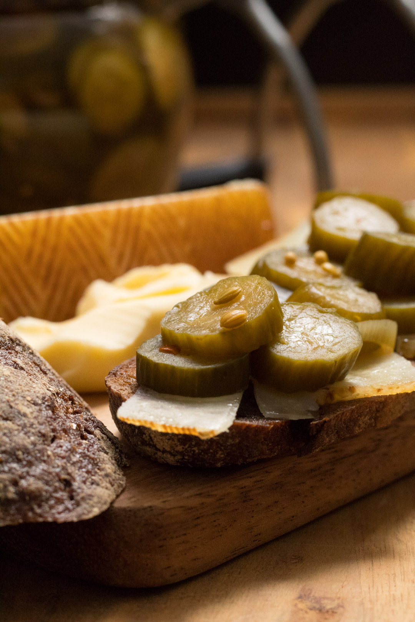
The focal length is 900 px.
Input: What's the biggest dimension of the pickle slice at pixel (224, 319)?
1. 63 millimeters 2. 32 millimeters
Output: 2
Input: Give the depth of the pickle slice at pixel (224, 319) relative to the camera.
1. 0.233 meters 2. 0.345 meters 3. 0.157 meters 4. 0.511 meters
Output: 1
